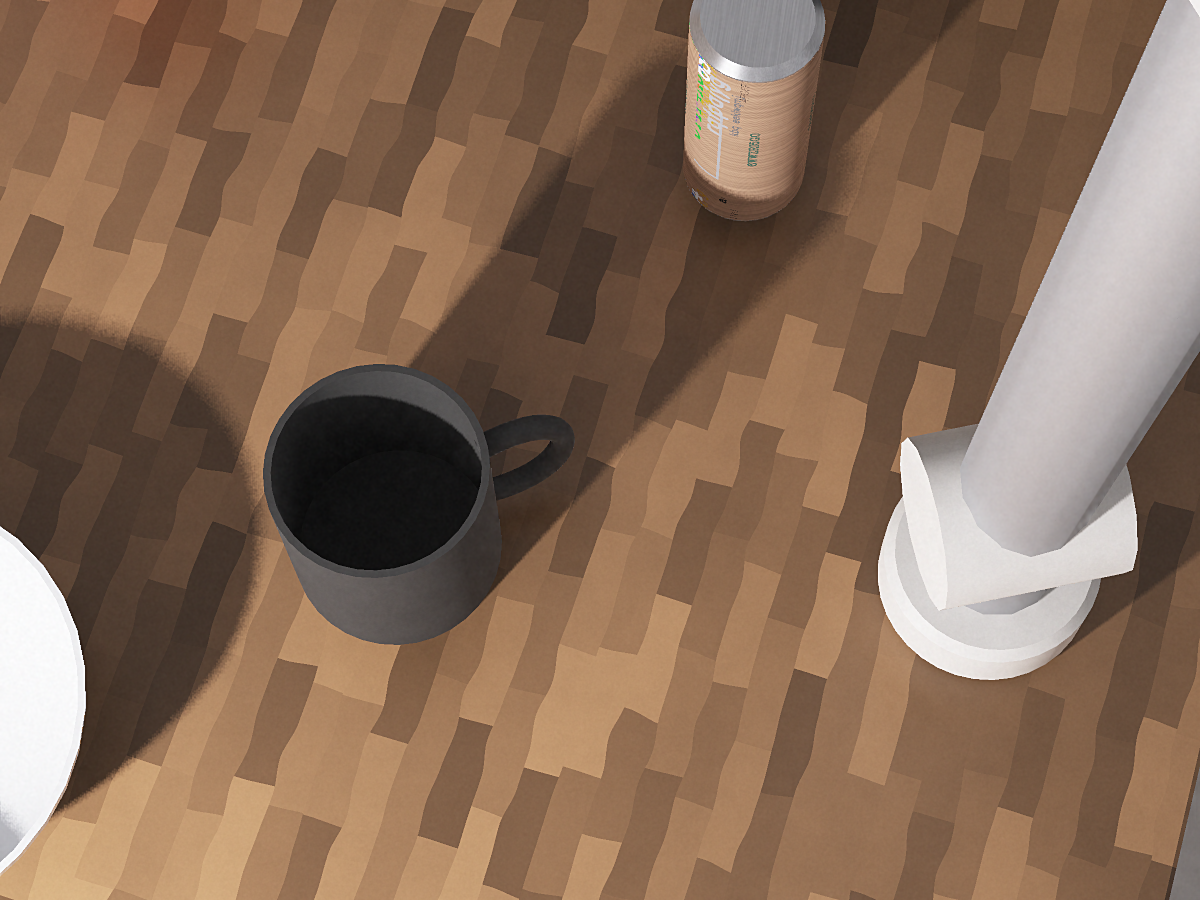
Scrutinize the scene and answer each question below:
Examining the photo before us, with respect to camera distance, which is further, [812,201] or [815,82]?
[812,201]

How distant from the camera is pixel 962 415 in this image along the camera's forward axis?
1.057m

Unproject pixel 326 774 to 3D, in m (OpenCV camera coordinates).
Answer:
(-0.110, 0.131, 1.007)

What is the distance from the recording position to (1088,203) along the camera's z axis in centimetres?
66.9

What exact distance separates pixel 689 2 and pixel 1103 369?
0.450m

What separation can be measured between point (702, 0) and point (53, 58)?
32.0cm

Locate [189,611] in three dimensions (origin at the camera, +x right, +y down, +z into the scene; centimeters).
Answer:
(-16.9, 6.7, 103.2)

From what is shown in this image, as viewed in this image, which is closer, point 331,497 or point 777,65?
point 777,65

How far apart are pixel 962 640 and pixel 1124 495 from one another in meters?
0.107

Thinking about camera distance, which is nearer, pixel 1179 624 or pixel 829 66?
pixel 1179 624

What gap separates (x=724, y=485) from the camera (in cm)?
104.8

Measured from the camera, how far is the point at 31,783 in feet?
3.247

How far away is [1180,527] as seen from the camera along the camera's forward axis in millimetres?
1039

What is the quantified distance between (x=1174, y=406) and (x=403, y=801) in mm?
363

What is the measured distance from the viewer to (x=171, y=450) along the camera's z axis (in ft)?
3.464

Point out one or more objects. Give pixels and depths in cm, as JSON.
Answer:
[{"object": "can", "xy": [750, 102], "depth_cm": 98.2}]

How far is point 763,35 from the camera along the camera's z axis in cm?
96.9

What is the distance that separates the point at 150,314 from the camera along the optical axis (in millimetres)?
1077
